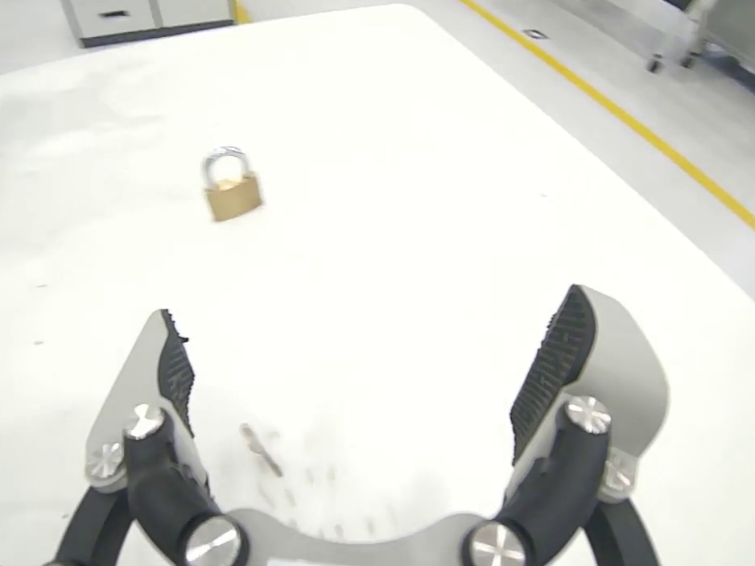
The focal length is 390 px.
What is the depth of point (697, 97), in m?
1.916
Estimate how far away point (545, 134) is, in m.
0.401
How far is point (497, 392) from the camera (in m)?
0.247
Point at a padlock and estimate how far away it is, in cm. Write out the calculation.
Location: (229, 196)
Edges: (205, 189), (253, 173)
Size in the image = √((253 - 205)² + (189 - 173)²) = 51 px
Actual size ≈ 4.0 cm
Distance = focal length × actual size / size in the image = 390 × 4.0 / 51 = 30.6 cm
